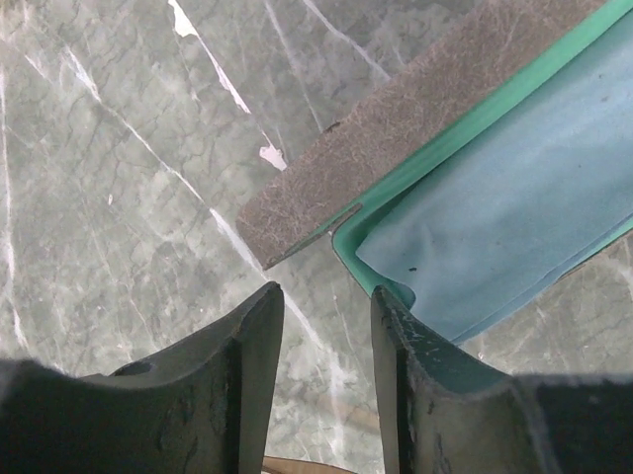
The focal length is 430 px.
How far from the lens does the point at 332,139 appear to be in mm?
100

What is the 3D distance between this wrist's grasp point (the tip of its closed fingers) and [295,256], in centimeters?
5.0

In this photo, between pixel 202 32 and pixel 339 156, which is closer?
pixel 339 156

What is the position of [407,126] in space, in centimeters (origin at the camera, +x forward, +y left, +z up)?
(9.5, -2.1, 2.5)

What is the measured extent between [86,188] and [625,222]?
9.47 inches

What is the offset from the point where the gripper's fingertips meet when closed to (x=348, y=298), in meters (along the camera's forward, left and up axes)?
(0.042, -0.011, -0.009)

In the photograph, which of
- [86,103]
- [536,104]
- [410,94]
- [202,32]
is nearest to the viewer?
[410,94]

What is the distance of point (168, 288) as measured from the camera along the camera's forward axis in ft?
0.712

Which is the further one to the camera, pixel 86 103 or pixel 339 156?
pixel 86 103

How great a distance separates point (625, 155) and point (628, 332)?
69 mm

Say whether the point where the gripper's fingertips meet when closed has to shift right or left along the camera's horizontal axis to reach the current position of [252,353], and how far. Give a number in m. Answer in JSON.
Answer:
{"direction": "left", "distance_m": 0.020}

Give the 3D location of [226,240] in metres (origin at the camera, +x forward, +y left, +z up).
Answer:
(0.205, 0.042, -0.002)

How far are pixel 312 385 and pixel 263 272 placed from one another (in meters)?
0.058

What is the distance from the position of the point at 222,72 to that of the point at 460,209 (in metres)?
0.122

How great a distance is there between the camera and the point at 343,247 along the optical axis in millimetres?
171

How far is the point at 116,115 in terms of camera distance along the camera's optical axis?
0.704 feet

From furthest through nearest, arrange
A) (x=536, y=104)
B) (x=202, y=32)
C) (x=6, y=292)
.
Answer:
1. (x=6, y=292)
2. (x=202, y=32)
3. (x=536, y=104)

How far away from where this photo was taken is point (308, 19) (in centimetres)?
18.3

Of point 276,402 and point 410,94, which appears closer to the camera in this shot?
point 410,94

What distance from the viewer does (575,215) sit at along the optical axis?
0.499 ft

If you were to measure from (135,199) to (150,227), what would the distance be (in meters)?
0.016

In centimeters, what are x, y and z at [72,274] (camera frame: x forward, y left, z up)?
(23.3, 12.9, -2.0)

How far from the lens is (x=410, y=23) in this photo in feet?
0.561

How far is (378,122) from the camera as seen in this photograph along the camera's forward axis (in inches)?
3.81

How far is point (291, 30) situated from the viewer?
18.5cm

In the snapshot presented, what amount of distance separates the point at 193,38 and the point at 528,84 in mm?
146

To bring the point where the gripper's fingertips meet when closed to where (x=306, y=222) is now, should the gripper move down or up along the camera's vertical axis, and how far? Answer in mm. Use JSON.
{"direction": "up", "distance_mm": 22}
